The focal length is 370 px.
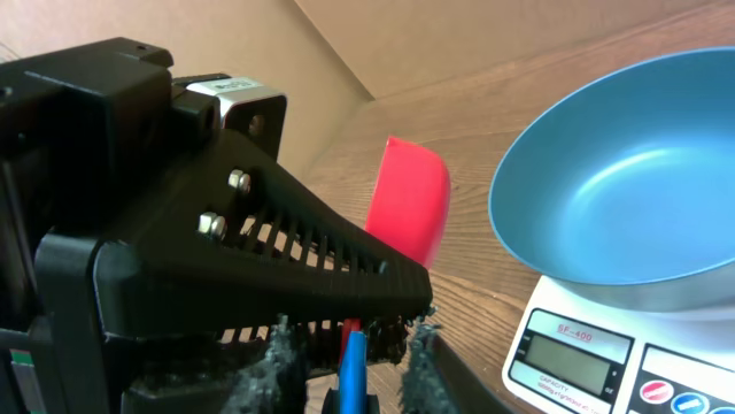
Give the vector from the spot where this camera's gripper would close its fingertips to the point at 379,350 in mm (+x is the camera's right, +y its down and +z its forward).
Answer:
(5, 8, 15)

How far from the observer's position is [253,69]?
0.809 meters

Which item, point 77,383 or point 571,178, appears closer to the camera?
point 77,383

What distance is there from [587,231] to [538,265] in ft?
0.237

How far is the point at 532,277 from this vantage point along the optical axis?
0.322 m

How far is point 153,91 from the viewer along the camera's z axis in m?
0.084

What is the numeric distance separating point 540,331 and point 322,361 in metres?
0.220

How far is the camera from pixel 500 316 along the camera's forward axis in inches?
12.60

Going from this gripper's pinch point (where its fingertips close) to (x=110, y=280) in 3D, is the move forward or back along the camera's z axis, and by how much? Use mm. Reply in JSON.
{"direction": "back", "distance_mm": 31}

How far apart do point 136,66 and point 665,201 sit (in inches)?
12.09

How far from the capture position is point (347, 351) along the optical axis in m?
0.089

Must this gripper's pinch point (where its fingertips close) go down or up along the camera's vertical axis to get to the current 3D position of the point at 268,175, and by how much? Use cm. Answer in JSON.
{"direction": "up", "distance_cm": 4.3}

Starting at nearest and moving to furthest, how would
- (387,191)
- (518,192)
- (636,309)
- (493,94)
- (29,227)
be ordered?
(29,227), (387,191), (636,309), (518,192), (493,94)

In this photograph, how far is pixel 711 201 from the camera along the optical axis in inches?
9.11

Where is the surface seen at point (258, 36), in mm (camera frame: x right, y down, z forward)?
(-227, -363, 796)

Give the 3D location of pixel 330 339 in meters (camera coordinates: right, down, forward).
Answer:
(-0.010, 0.038, 0.105)

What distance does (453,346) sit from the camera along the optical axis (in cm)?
33.3

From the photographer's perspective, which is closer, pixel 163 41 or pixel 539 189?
pixel 539 189

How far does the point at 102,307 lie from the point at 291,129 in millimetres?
855

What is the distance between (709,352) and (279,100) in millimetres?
253

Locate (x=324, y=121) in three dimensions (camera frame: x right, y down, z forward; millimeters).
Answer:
(-100, -209, 926)

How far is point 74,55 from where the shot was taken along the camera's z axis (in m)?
0.078

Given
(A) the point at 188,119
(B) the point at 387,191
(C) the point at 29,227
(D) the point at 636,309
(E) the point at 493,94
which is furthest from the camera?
(E) the point at 493,94

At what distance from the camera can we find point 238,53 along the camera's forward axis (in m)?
0.785

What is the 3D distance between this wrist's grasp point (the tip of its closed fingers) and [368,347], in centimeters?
1.4

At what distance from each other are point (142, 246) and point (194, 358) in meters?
0.045

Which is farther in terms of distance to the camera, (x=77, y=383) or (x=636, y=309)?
(x=636, y=309)
